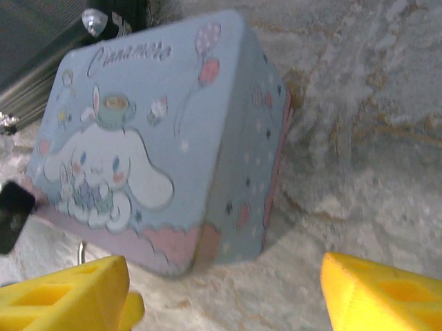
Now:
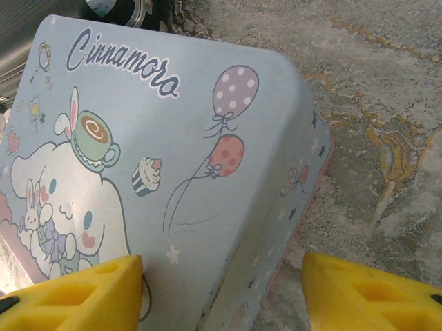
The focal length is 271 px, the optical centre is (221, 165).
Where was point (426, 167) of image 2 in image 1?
[308, 94]
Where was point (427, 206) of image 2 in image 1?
[312, 117]
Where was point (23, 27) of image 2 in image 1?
[39, 54]
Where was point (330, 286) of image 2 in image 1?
on the gripper
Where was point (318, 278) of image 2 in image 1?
on the gripper
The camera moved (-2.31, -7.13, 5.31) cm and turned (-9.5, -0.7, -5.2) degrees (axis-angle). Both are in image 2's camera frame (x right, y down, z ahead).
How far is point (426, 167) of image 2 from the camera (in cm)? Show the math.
Match in image 1: (308, 94)
Lens distortion: small
With the camera's turn undone = (308, 94) rotated by (9.5, 0.7, 5.2) degrees = (325, 52)
Disparity in y = 52 - 167 = -115 px
Pixels from centre = 52 - 165 = -113 px
Depth = (focal length * move down - pixels from centre * move ahead) / disparity = (271 * (-7.13) - (-113) * 5.31) / (-115) = (-1932.23 - (-600.03)) / (-115) = -1332.2 / (-115) = 11.6 cm
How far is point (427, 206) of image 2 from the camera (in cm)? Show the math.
Match in image 1: (312, 117)
Lens distortion: small
With the camera's turn undone = (312, 117) rotated by (9.5, 0.7, 5.2) degrees = (326, 78)
Disparity in y = 78 - 206 = -128 px
Pixels from centre = 78 - 165 = -87 px
Depth = (focal length * move down - pixels from centre * move ahead) / disparity = (271 * (-7.13) - (-87) * 5.31) / (-128) = (-1932.23 - (-461.97)) / (-128) = -1470.26 / (-128) = 11.5 cm
